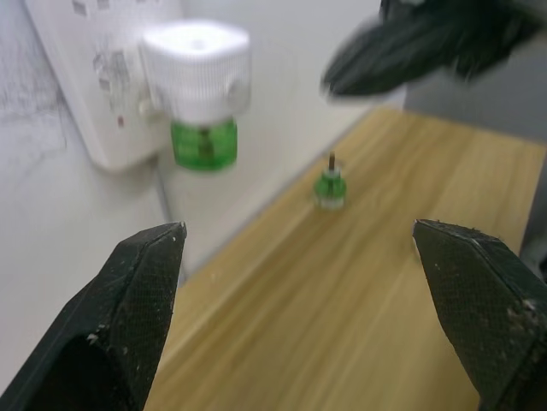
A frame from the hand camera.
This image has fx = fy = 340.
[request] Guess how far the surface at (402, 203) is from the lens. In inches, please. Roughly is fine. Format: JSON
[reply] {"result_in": 18}
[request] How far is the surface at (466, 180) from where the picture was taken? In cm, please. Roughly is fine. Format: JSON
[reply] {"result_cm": 49}
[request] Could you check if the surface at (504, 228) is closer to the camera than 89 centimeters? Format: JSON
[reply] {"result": true}
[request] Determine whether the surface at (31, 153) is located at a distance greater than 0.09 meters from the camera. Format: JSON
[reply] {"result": true}
